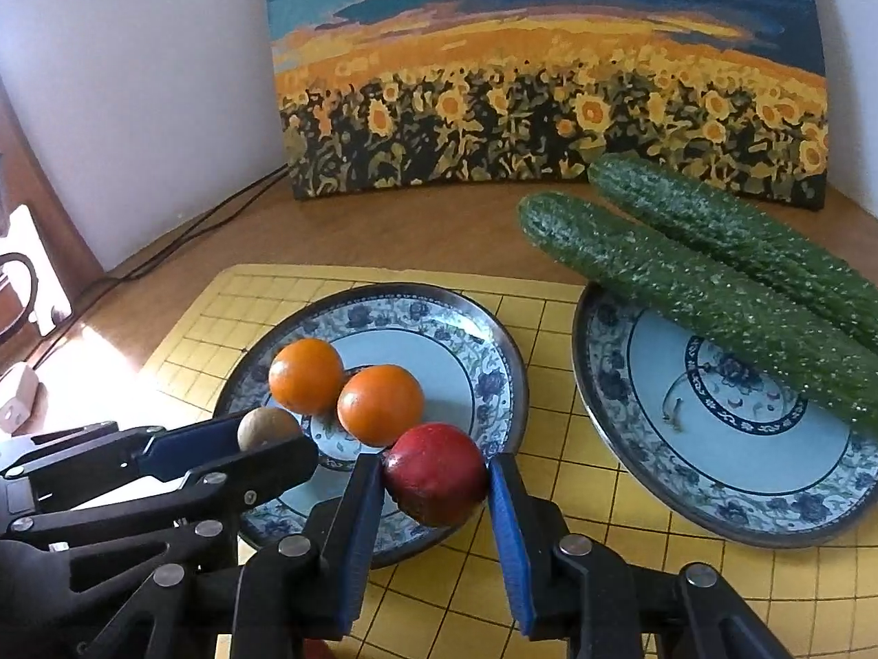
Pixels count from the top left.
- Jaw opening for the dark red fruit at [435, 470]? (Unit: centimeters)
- Approximately 2.9 centimeters
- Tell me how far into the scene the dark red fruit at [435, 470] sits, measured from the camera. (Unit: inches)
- Approximately 4.3 inches
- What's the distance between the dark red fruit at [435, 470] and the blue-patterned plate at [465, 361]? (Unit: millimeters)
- Approximately 88 millimeters
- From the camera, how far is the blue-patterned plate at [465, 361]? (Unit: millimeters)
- Approximately 192 millimeters
